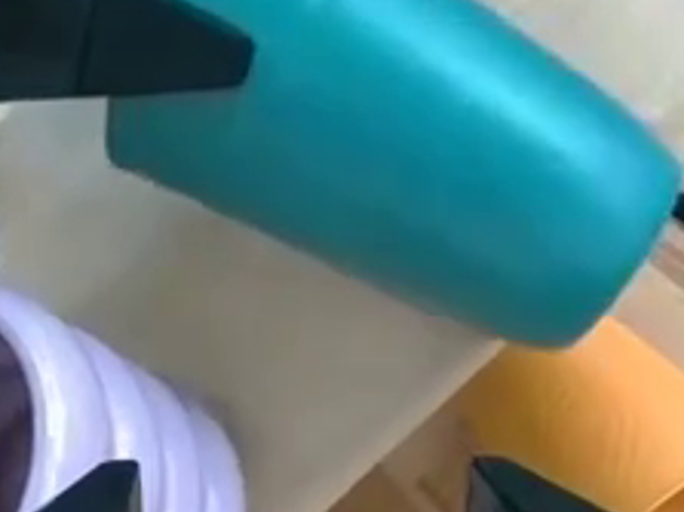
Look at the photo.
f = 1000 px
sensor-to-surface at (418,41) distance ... 0.216 meters
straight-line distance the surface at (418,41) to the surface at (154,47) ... 0.057 meters
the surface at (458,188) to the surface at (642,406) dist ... 0.157 meters
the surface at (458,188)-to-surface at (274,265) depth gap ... 0.092 meters
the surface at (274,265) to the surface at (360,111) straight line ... 0.106 meters
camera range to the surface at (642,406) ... 0.342 meters
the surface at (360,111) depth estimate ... 0.215 meters
